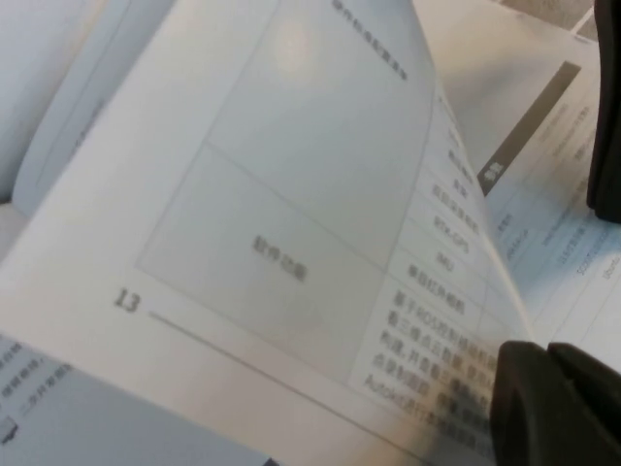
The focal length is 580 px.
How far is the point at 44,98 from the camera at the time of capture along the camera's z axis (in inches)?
11.03

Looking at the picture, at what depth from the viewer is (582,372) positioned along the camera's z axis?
0.317ft

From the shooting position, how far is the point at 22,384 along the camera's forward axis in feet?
0.775

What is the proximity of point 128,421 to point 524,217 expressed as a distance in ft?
0.581

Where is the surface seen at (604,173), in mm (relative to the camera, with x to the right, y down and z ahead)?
(108, -24, 214)

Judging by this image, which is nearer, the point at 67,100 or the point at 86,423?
the point at 86,423

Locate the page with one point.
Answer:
(273, 193)

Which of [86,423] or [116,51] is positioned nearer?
[86,423]

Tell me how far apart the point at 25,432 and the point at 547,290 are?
209 millimetres

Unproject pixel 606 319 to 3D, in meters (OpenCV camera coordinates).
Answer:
(0.112, 0.030, 0.221)

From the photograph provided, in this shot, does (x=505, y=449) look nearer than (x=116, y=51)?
Yes

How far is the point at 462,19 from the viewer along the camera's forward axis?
0.307m

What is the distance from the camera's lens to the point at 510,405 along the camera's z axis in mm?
101

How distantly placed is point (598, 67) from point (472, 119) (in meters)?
0.069

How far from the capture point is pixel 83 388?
23.2cm

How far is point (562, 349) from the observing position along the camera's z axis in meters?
0.107

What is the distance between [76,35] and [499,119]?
19.8 cm

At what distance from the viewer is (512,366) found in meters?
0.102
